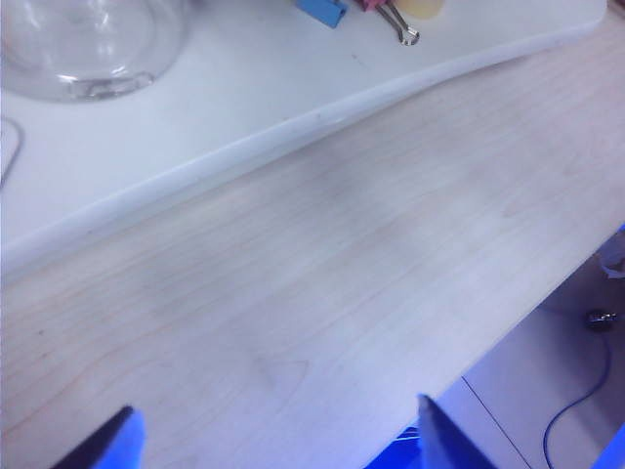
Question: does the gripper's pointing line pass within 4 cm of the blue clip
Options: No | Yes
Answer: No

